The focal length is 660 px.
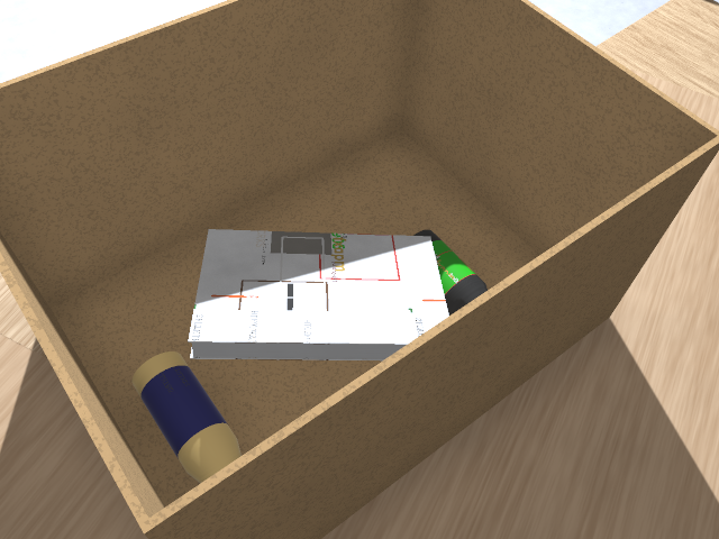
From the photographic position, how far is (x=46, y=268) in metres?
0.545

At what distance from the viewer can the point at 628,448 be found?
20.64 inches

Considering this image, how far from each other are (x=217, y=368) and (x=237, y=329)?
0.356 ft

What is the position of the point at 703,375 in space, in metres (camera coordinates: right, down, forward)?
(0.296, 0.091, 0.564)

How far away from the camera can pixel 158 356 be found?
1.671 ft

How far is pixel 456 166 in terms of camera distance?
2.198 ft

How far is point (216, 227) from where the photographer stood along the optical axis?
63.6 cm

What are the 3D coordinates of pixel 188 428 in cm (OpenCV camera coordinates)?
(-12.3, 11.4, 47.7)

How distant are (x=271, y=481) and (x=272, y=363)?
0.236 meters

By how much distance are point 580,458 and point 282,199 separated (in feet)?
1.183

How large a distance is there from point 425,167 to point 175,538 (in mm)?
480

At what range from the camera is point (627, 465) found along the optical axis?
51.6 centimetres

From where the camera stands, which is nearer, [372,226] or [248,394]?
[248,394]

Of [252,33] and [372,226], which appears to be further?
[372,226]

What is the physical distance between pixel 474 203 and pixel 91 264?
1.189ft

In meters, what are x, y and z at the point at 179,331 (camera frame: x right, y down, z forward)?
(-0.154, 0.053, 0.569)

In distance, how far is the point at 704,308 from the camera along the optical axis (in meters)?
0.604

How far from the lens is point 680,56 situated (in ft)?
4.532

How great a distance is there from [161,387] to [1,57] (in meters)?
1.919

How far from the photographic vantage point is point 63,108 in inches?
17.91
